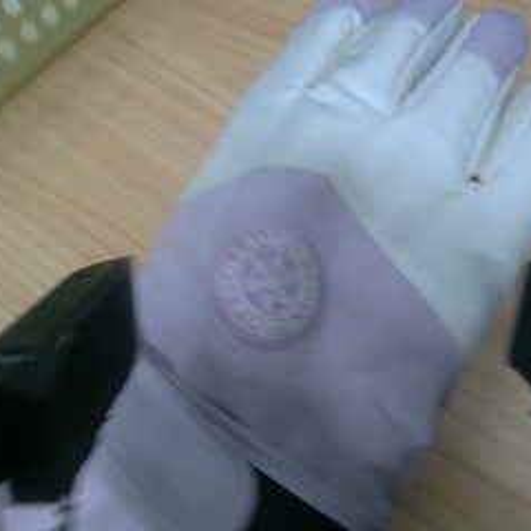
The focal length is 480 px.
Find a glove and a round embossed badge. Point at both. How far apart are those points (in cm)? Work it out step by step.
Glove: pixel (363, 215), depth ≈ 12.7 cm
Round embossed badge: pixel (268, 288), depth ≈ 12.1 cm
Difference in the image plane ≈ 3.1 cm
Depth difference = 12.7 - 12.1 = 0.6 cm
Straight-line distance = sqrt(difference in the image plane^2 + depth difference^2) = sqrt(3.1^2 + 0.6^2) = 3.2 cm
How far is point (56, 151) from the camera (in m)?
0.240
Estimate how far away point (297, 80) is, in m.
0.151
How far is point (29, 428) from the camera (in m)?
0.063
